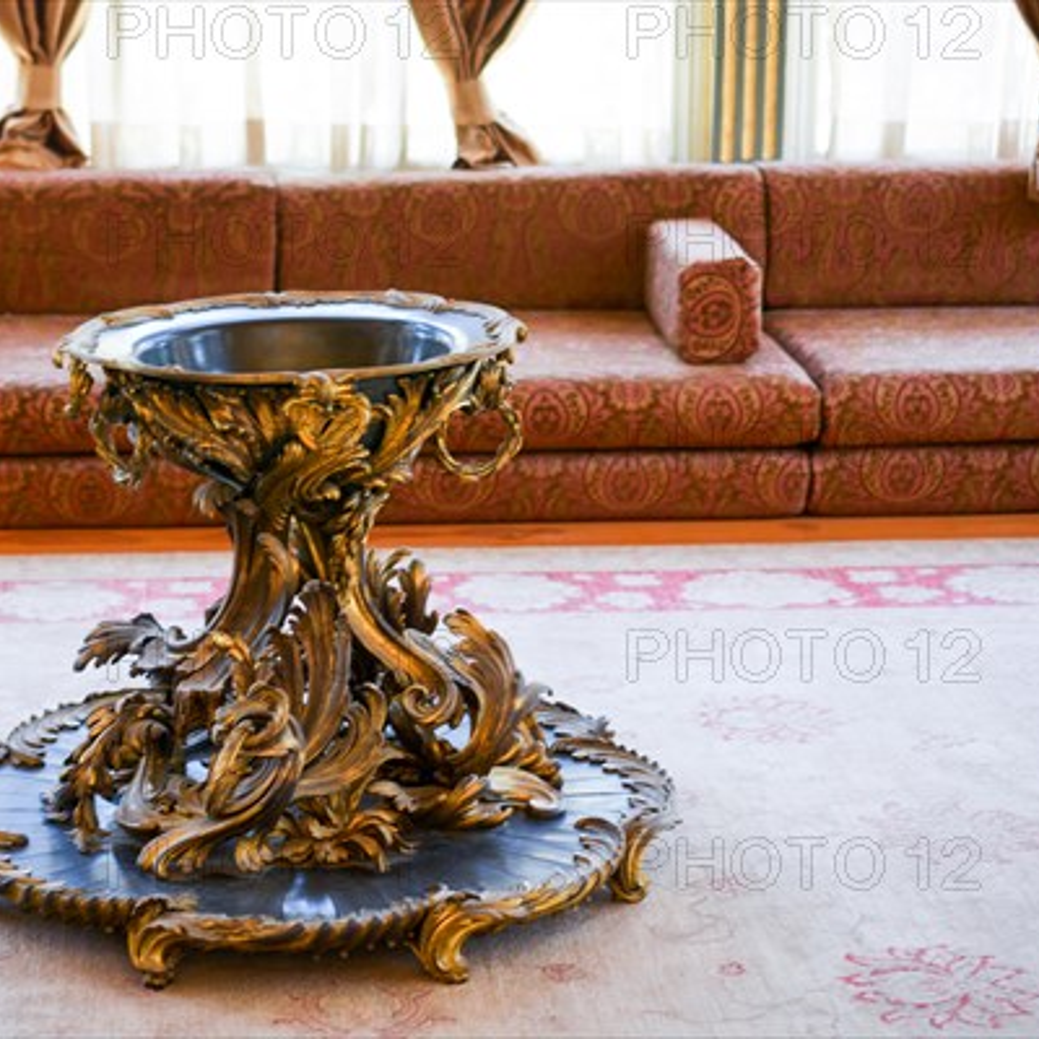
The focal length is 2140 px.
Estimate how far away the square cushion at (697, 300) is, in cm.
529.7
